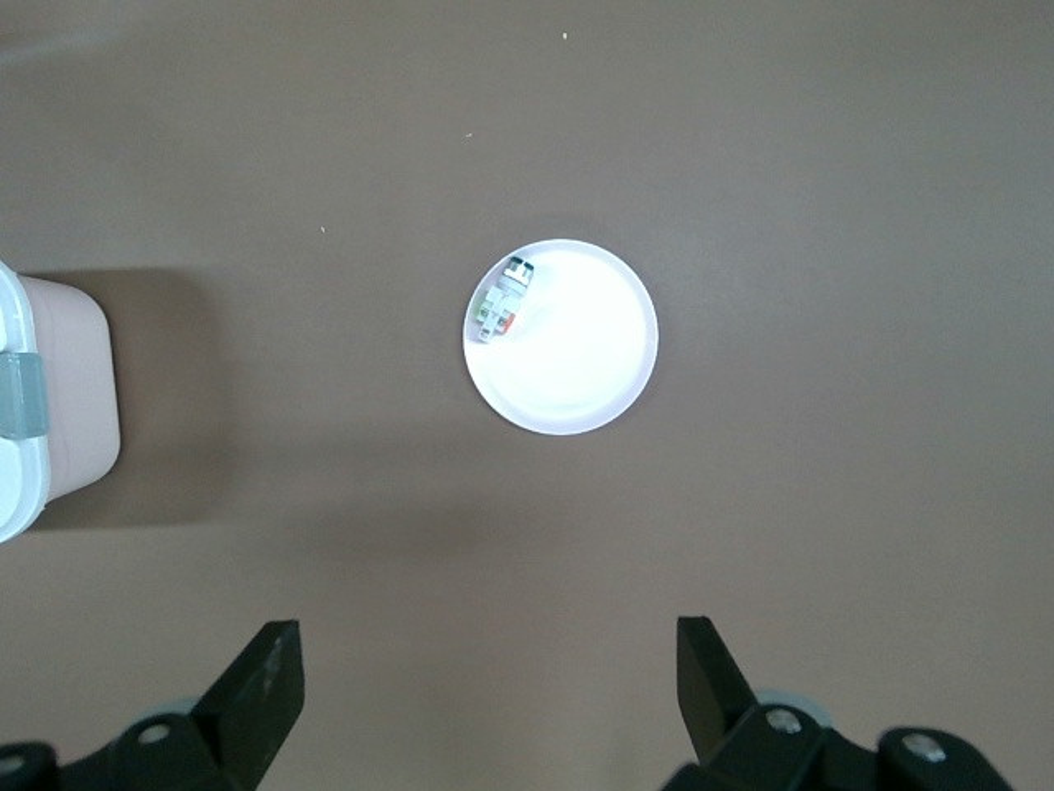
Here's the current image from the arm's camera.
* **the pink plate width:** 18.5 cm.
